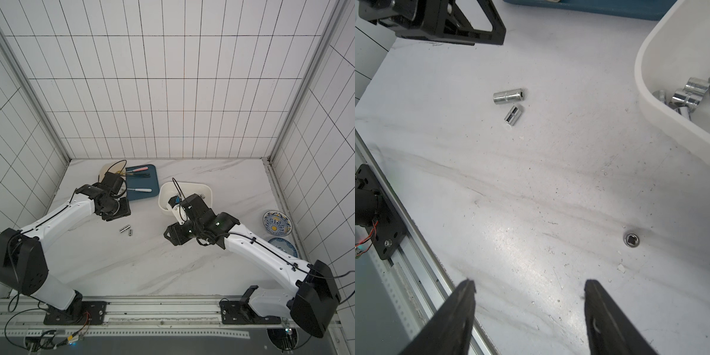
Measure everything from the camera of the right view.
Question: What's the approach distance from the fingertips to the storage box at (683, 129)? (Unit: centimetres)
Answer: 11cm.

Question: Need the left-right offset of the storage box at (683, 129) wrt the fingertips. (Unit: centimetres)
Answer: Right 13cm.

